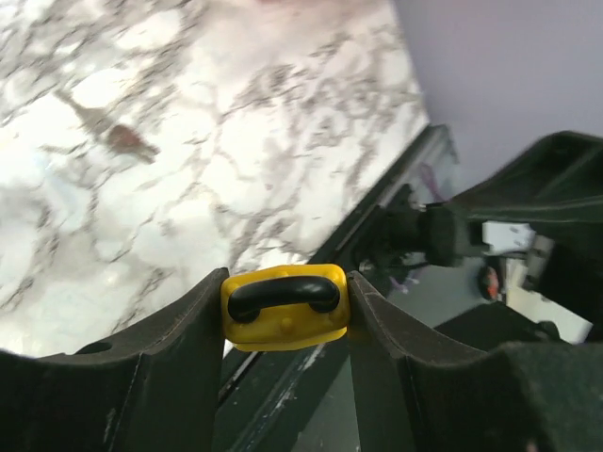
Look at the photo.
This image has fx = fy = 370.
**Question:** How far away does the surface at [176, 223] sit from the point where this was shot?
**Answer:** 0.339 m

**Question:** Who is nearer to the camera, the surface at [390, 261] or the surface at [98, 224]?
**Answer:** the surface at [98, 224]

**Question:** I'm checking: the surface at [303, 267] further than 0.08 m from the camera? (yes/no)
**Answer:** yes

